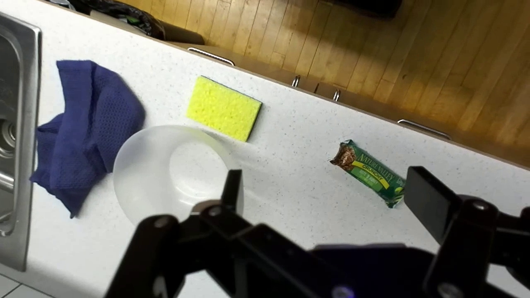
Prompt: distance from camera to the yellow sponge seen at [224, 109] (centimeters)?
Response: I'd say 49.0 cm.

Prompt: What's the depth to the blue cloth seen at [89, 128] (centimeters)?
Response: Estimated at 51.2 cm.

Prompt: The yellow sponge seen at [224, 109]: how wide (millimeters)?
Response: Looks like 74 mm.

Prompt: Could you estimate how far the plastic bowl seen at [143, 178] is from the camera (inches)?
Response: Looks like 20.7 in.

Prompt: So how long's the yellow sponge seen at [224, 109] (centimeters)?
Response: My estimate is 11.3 cm.

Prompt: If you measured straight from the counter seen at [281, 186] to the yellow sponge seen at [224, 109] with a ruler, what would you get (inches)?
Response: Looks like 6.4 in.

